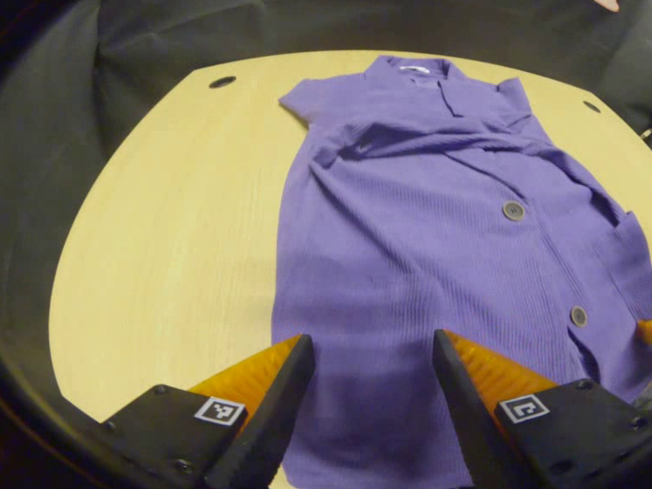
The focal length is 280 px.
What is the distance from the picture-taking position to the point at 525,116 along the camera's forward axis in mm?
267

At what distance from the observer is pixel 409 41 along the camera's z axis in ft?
1.472

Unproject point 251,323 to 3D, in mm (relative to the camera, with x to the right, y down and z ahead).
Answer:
(-59, 68, 198)

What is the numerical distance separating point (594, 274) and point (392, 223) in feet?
0.697

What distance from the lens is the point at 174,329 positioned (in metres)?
0.198

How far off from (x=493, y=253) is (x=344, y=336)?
0.465 feet

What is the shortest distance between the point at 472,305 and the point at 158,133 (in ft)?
1.701

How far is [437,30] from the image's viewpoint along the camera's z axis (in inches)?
15.76

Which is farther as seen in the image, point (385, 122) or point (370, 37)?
point (370, 37)

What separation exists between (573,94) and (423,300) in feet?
2.552

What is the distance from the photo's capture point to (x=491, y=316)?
170 millimetres

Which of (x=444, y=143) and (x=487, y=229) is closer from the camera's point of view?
(x=487, y=229)

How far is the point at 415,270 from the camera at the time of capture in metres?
0.194

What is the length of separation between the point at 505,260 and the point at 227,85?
57.5cm

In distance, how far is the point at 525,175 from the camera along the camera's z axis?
0.236 meters

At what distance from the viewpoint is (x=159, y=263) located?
233 mm

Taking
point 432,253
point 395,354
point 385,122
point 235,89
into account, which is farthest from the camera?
point 235,89

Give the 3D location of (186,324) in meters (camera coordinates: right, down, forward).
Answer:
(-0.119, 0.076, 0.200)

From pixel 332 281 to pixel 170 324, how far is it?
14.9 centimetres

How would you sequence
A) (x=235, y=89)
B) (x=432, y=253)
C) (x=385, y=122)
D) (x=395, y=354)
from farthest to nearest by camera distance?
(x=235, y=89) → (x=385, y=122) → (x=432, y=253) → (x=395, y=354)

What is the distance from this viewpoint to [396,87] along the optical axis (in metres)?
0.338

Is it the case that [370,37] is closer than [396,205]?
No

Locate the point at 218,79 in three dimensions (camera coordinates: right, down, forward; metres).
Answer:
(-0.257, -0.399, 0.468)
